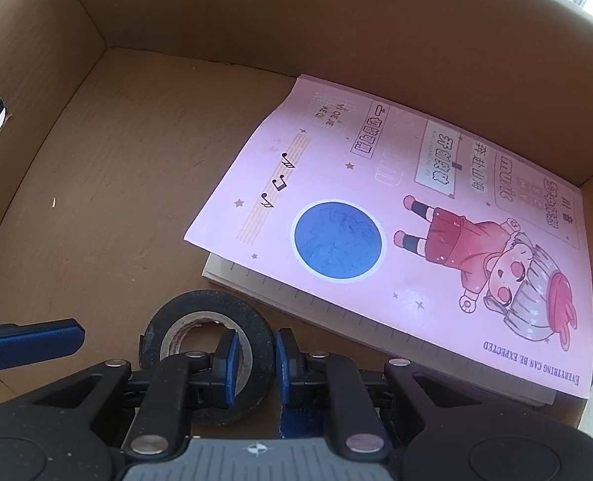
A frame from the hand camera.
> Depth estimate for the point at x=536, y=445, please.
About 0.051 metres from the camera.
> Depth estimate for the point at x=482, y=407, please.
About 0.066 metres from the camera.
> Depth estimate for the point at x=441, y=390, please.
About 0.076 metres from the camera.
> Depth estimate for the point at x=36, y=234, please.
About 0.188 metres from the camera.
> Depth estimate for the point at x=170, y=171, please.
About 0.196 metres from the camera.
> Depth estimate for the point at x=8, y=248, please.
About 0.185 metres from the camera.
